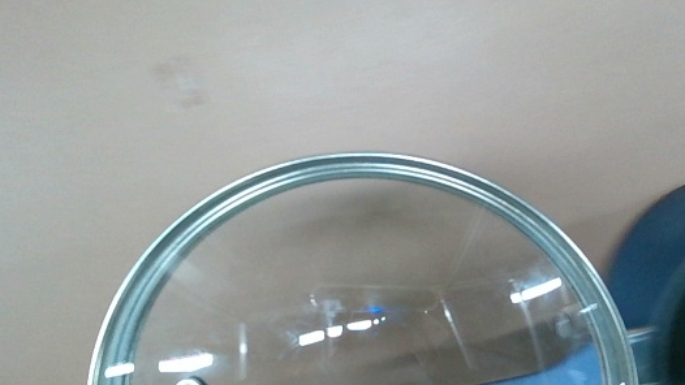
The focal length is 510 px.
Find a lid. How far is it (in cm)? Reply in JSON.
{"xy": [387, 281], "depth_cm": 31.1}
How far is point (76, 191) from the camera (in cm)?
31.4
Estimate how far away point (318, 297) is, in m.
0.31
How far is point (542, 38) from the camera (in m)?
0.30
